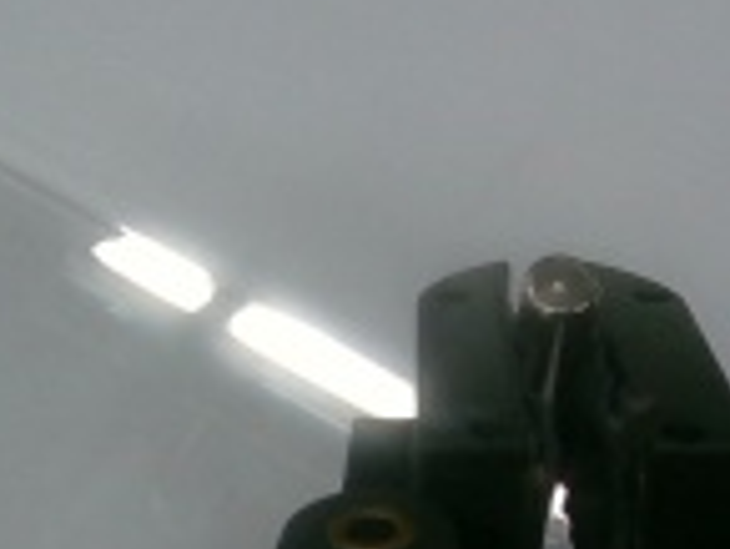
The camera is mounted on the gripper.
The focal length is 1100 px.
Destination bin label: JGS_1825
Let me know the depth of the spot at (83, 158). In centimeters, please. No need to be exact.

19 cm.

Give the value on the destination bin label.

JGS_1825

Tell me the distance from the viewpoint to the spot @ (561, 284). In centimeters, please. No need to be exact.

10 cm.

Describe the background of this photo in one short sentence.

The background is a plain, smooth grey surface.

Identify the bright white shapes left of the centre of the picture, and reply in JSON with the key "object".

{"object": "glare from a light, split into two elongated patches"}

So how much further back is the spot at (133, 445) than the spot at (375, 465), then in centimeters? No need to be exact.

7 cm.

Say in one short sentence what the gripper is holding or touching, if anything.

The dark gripper appears to have a small, round-ended metallic object between its jaws.

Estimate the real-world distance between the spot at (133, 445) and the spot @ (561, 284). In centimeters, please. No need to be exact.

8 cm.

